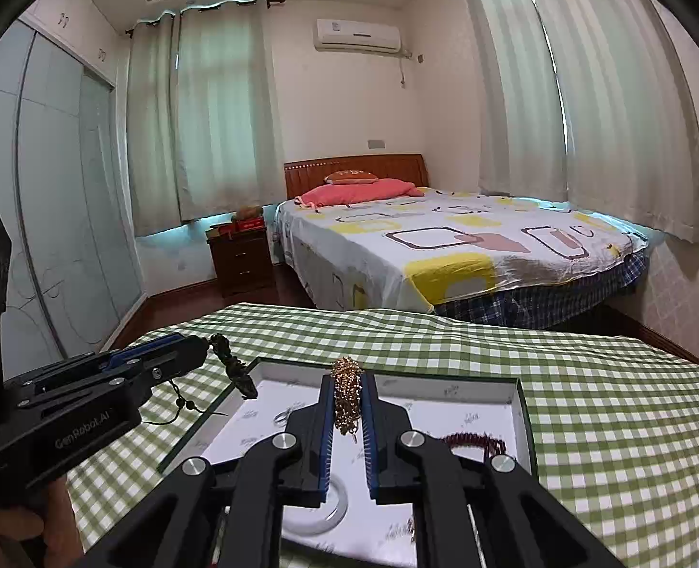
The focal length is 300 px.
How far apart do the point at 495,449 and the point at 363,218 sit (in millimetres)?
1149

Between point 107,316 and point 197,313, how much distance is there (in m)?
0.689

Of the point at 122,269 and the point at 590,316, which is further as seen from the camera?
the point at 122,269

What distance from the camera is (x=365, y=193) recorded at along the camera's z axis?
2.120 meters

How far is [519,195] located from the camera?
1.641 metres

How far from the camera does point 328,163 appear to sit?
97.13 inches

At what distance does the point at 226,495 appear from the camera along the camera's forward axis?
0.187 feet

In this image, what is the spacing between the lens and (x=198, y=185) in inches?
81.50

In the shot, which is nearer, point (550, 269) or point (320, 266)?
point (550, 269)

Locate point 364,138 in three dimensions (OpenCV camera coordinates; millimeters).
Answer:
(144, -1390, 2566)

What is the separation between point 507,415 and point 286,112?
8.840ft

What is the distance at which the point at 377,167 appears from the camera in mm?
2625

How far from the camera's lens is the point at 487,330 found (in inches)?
18.58

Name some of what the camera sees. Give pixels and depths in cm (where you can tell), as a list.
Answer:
- dark red bead bracelet (473, 441)
- white bangle (329, 510)
- shallow white-lined box (519, 400): 25.1 cm
- gold chain (347, 397)
- green checked cloth (620, 414)

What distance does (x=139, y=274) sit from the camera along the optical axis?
7.002ft

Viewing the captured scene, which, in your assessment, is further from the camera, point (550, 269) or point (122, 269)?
point (122, 269)

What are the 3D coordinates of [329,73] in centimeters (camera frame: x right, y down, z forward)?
(-17.8, -200.2, 224.7)

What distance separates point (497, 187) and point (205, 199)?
7.331 feet
